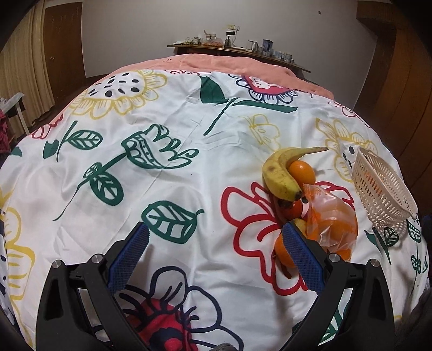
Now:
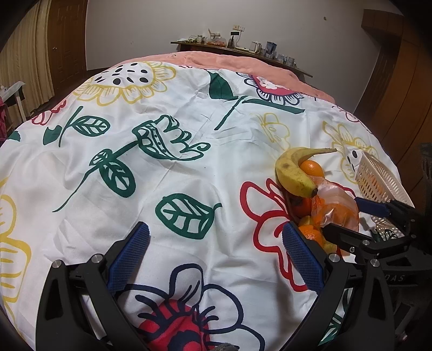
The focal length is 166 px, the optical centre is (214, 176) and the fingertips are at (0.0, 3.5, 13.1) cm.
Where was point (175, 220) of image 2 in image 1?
[159, 225]
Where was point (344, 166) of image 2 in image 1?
[338, 164]
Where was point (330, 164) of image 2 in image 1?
[322, 163]
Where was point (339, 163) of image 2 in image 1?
[333, 161]
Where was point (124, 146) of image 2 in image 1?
[112, 159]
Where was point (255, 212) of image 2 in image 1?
[235, 218]
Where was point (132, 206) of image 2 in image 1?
[119, 213]
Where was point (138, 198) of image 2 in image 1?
[125, 205]
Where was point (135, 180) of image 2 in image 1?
[123, 189]
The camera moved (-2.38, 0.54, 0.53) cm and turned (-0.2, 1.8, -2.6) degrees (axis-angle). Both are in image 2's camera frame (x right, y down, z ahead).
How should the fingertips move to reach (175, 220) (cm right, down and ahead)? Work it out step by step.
Match in image 1: (159, 225)
Lens distortion: too large to triangulate
Depth ≈ 12.8 cm
Right of the camera = (x − centre x) × depth / focal length = (175 − 214) × 12.8 / 166 = -3.0 cm
Down from the camera = (y − centre y) × depth / focal length = (220 − 176) × 12.8 / 166 = 3.4 cm
Offset = (right, down, depth) − fingertips = (-3.0, 3.4, 12.8) − (0.0, 3.5, 13.1) = (-3.0, -0.1, -0.3) cm
Between the fingers? maybe
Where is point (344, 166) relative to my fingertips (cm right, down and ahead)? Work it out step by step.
Match in image 1: (338, 164)
Lens distortion: too large to triangulate
Depth ≈ 22.3 cm
Right of the camera ≈ 22.7 cm
Down from the camera ≈ -1.7 cm
Offset = (right, down, depth) − fingertips = (22.7, -1.7, 22.3) − (0.0, 3.5, 13.1) = (22.7, -5.2, 9.2) cm
Between the fingers? no
